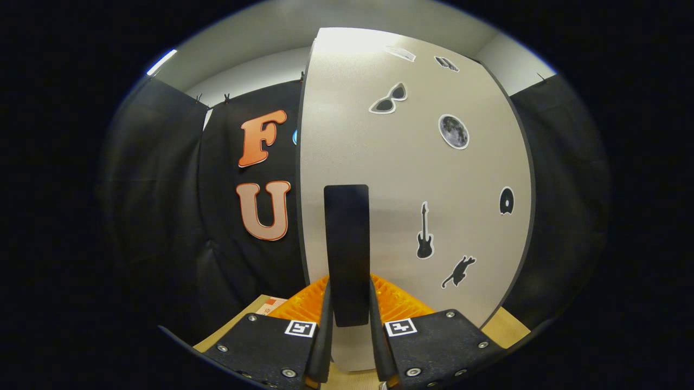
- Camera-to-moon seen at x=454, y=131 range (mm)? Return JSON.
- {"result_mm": 173}
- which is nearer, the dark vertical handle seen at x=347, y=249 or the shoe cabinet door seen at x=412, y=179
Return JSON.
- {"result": "dark vertical handle"}
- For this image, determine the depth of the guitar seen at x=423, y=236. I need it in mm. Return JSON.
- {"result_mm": 177}
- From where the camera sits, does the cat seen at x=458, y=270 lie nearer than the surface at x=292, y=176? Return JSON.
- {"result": true}
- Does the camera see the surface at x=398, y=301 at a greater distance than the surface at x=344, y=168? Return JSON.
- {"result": false}
